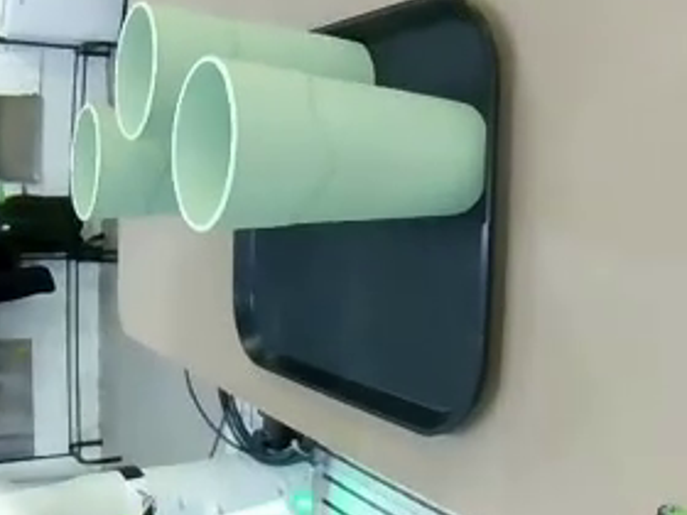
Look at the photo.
Measured end to end, the cup seen at (276, 148) is approximately 17.0 centimetres.
In this image, the depth of the tray is roughly 60.3 centimetres.
Measured across, the cup seen at (276, 148) comes to 7.3 centimetres.
